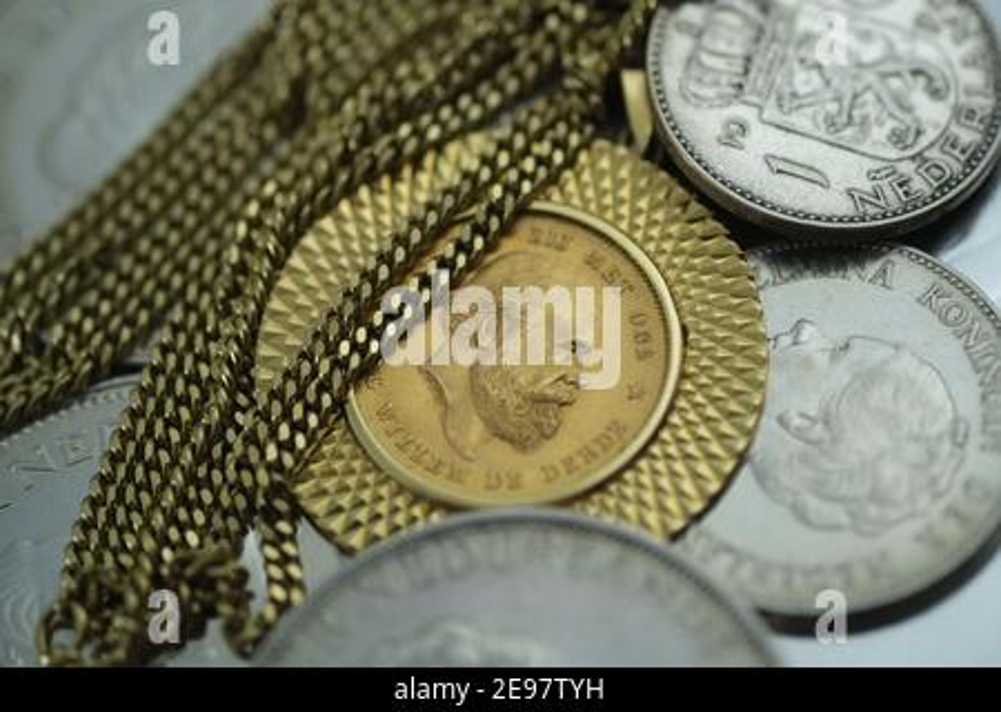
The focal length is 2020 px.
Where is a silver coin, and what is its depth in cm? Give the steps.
Location: (517, 604)
Edge pixels: (276, 630), (748, 617)
Size in the image = √((748 − 276)² + (630 − 617)²) = 472 px
Actual size ≈ 2.9 cm
Depth = focal length × actual size / size in the image = 2020 × 2.9 / 472 = 12.4 cm
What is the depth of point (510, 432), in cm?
13.2
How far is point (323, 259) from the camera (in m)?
0.140
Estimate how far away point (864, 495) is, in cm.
13.0
